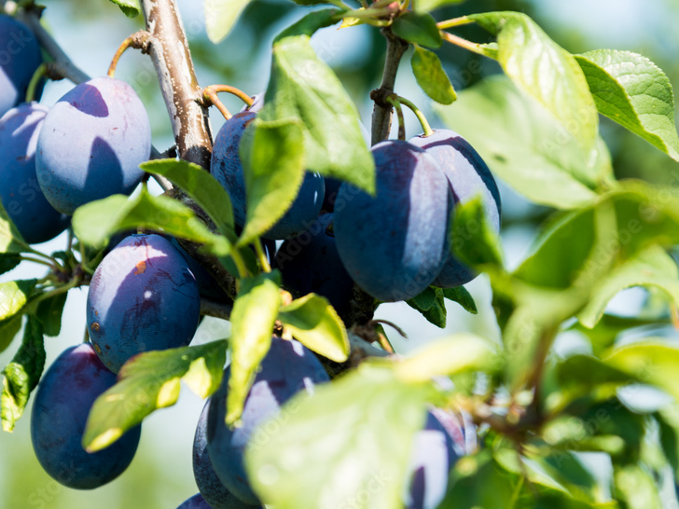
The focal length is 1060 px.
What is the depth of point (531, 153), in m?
0.275
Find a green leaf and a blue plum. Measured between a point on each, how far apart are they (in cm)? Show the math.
Green leaf: pixel (527, 144), depth ≈ 27.5 cm
Blue plum: pixel (258, 409), depth ≈ 30.0 cm
Difference in the image plane ≈ 10.0 cm
Depth difference = 30.0 - 27.5 = 2.5 cm
Total distance = √(difference in the image plane² + depth difference²) = √(10.0² + 2.5²) = 10.3 cm
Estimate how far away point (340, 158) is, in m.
0.278
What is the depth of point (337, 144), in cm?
27.9
